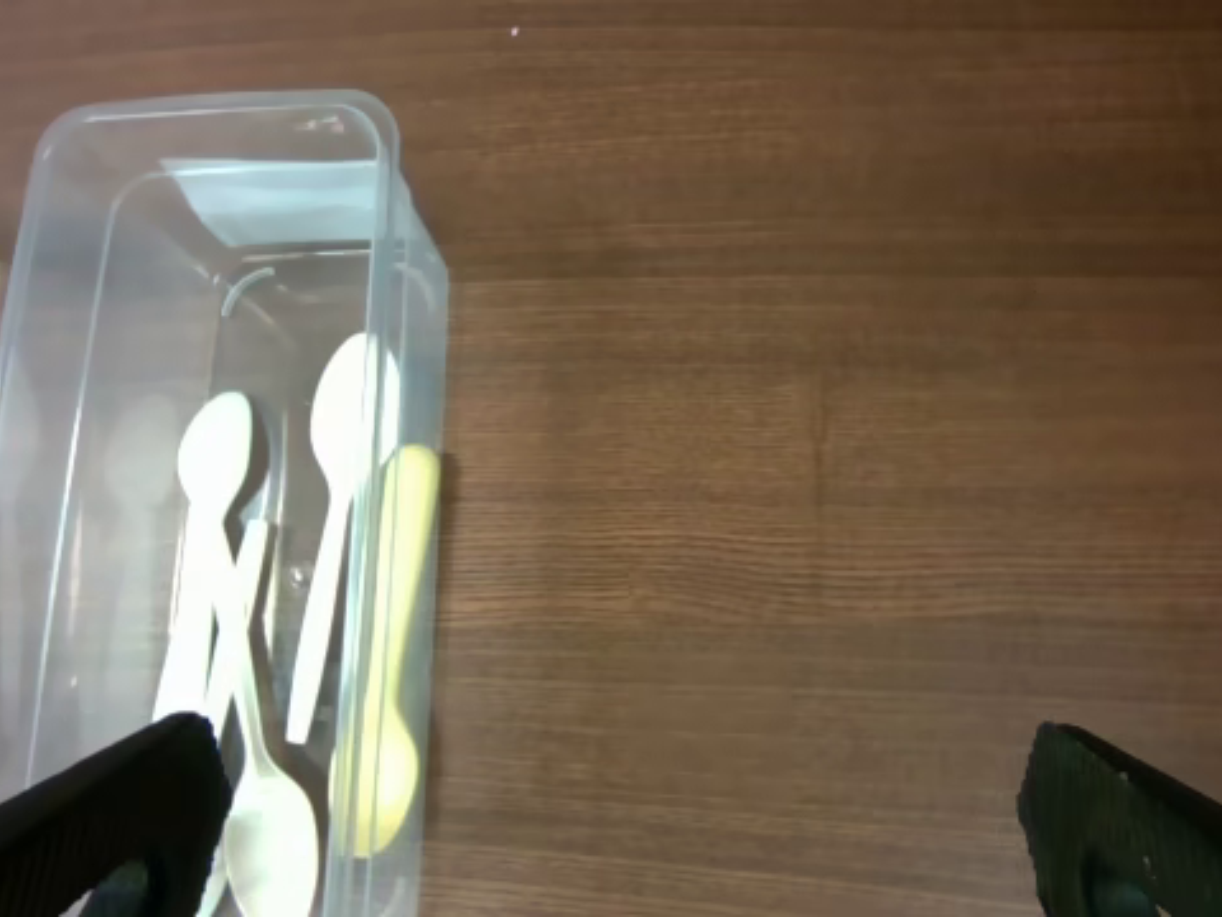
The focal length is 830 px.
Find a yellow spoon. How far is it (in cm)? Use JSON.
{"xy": [388, 752], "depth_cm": 31.6}
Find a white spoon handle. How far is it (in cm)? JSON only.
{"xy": [299, 699], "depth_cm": 33.5}
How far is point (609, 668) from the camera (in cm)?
33.0
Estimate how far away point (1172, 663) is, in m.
0.312
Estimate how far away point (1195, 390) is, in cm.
33.4
